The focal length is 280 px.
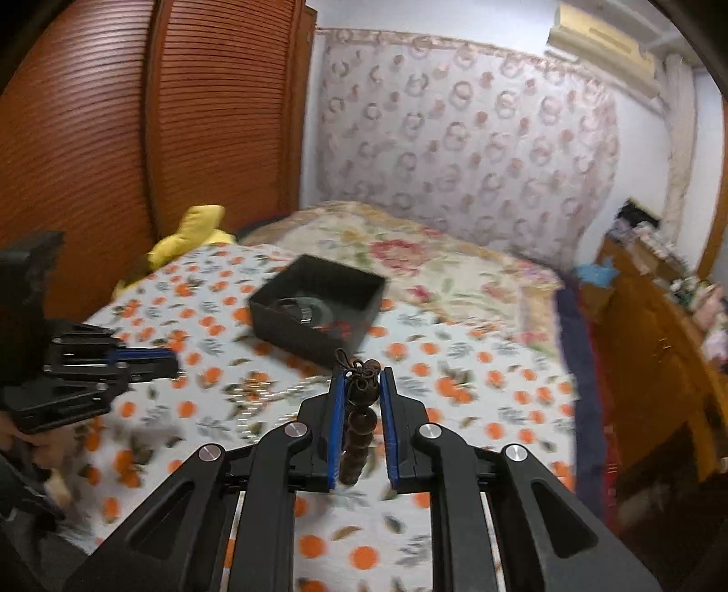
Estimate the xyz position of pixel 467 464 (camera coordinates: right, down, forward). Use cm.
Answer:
(2.8, 4.3, 6.4)

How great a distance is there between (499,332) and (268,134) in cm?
122.6

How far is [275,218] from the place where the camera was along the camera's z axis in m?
1.261

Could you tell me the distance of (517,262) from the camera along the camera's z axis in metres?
1.257

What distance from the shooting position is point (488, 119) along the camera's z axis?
1.479 m

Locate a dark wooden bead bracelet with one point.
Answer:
(360, 428)

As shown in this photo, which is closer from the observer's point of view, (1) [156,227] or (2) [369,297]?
(2) [369,297]

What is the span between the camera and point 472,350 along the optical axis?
0.350 meters

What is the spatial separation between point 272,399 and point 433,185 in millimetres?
2031

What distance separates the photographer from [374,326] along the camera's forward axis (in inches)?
14.50

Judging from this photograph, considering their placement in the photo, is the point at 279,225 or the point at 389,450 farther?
the point at 279,225

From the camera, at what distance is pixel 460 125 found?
1585mm

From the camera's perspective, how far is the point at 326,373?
0.301m

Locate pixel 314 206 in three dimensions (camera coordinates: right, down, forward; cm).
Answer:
(-26.3, -54.6, 143.5)

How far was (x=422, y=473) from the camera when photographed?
6.7 centimetres

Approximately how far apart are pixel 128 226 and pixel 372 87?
1905mm

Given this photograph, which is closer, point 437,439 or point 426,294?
point 437,439

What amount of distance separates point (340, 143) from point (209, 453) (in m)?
2.380
